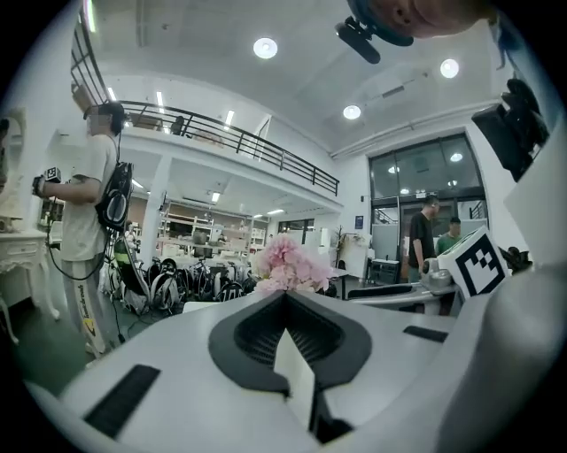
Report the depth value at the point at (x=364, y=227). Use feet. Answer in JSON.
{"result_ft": 12.9}
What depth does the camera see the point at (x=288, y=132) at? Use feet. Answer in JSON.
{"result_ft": 13.0}
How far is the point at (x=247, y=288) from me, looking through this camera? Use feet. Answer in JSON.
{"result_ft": 6.3}
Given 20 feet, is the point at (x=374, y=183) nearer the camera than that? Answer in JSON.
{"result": true}
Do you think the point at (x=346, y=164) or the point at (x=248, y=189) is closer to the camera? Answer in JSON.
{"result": "point at (x=248, y=189)"}
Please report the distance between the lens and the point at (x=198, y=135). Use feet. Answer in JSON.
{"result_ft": 8.0}
